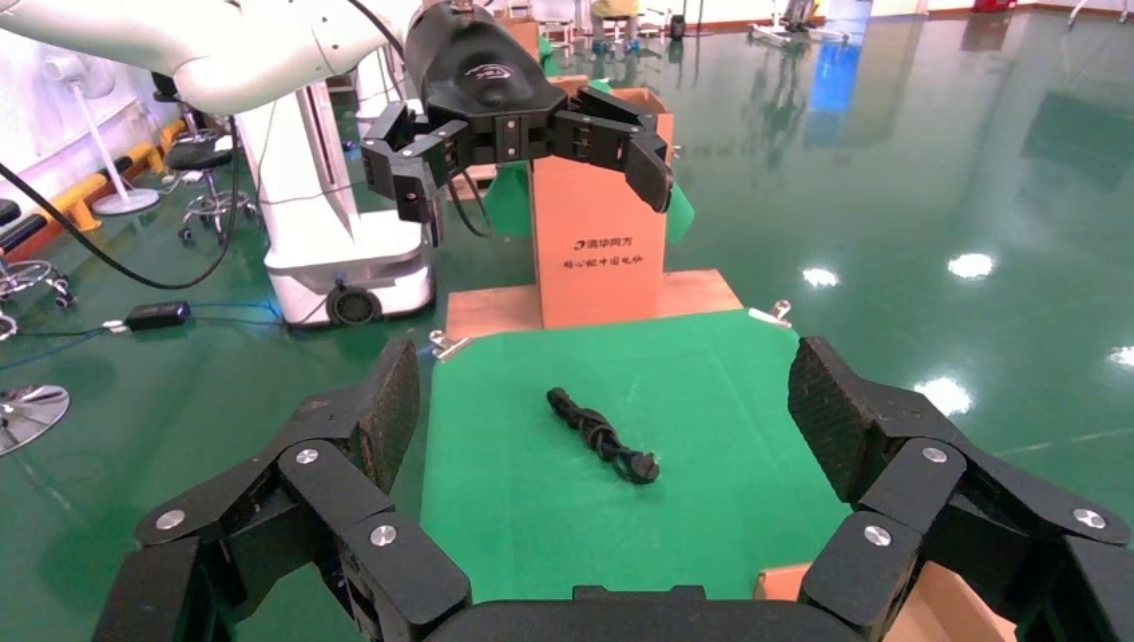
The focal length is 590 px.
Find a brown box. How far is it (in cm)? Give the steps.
Pixel: (601, 230)
Endpoints: (536, 243), (664, 235)
Size in the image = √((664 - 536)² + (243 - 235)²) = 128 px
Actual size ≈ 21.0 cm
Distance = focal length × actual size / size in the image = 590 × 21.0 / 128 = 96.8 cm
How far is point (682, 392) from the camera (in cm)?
83.8
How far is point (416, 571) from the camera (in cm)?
7.6
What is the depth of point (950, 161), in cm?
173.4
